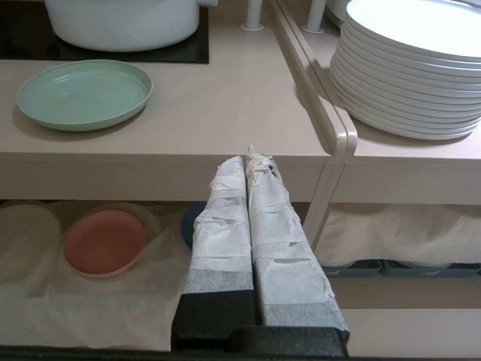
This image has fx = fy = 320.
Which half of the photo could be discarded by mistake without losing the pink plate seen at (104, 243), right or left?
A. left
B. right
B
Which side edge, left or right, could the mint-green plate seen at (84, 94) reach only after the longer sideways trip?
A. right
B. left
A
Which side of the image has the pink plate seen at (104, 243) in it, right or left?
A. left
B. right
A
